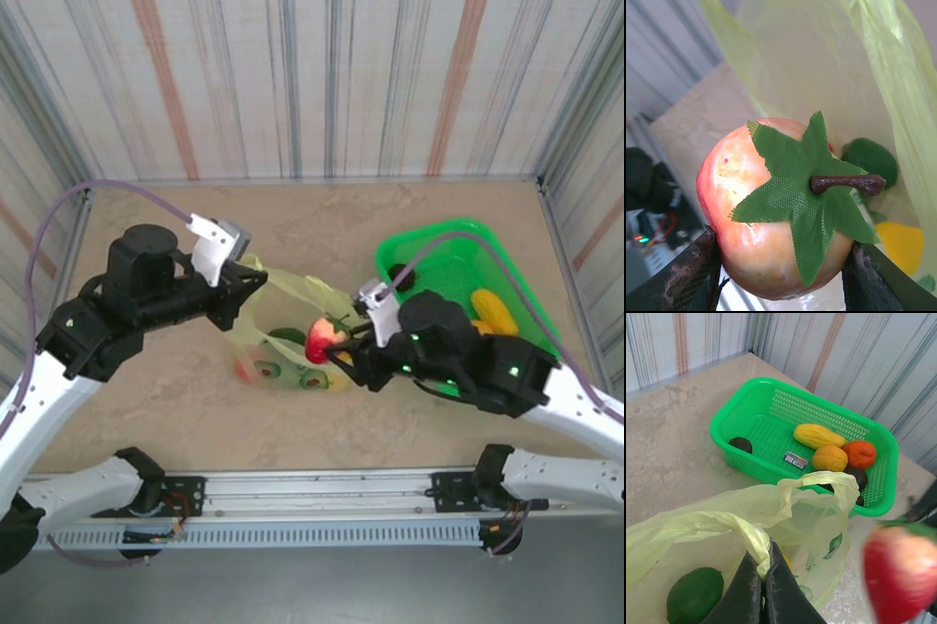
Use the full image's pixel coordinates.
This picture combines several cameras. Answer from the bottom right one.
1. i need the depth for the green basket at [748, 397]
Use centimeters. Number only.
58.3
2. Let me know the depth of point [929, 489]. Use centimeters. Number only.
20.5
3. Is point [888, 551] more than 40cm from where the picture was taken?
no
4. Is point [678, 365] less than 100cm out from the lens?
yes
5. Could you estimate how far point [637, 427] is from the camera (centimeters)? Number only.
54.5
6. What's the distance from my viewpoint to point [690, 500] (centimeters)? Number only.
47.5
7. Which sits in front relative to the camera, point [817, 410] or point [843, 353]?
point [817, 410]
